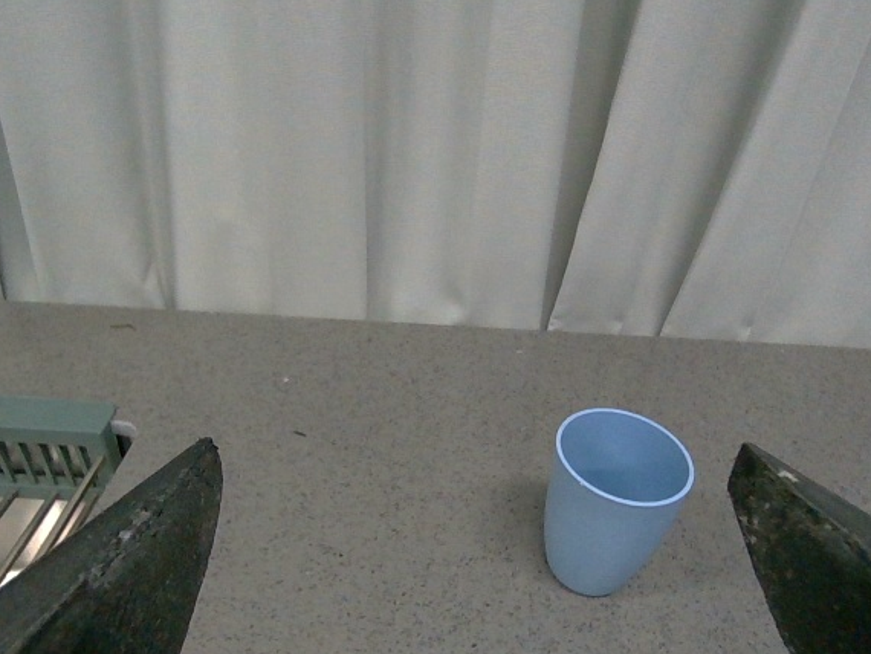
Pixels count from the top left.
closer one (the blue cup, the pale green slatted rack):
The blue cup
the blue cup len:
4.5in
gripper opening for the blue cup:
2.9in
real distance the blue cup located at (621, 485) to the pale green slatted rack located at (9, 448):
19.1in
